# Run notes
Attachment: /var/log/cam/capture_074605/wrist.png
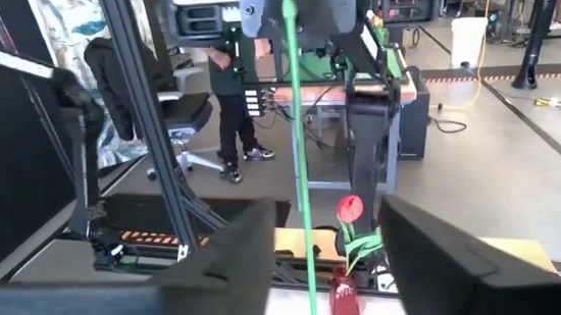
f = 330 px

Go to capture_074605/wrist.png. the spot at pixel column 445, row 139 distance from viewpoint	2.90 m
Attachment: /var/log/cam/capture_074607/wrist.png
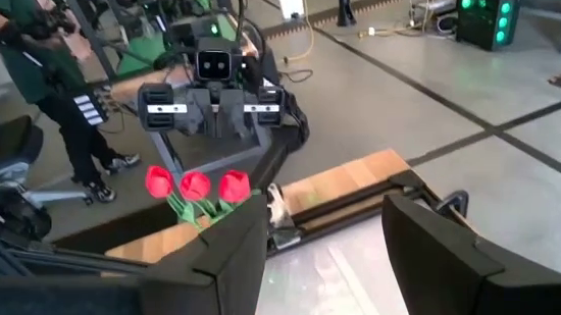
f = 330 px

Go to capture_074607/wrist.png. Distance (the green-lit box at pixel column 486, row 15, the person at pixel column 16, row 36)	3.35 m
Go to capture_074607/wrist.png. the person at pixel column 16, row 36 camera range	1.54 m
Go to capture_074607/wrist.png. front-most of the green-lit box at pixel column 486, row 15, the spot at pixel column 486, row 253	the spot at pixel column 486, row 253
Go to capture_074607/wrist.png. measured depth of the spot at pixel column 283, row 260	0.66 m
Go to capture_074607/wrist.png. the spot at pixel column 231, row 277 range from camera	0.07 m
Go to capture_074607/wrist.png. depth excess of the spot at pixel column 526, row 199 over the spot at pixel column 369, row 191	0.86 m
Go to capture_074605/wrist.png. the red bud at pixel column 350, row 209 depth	0.59 m
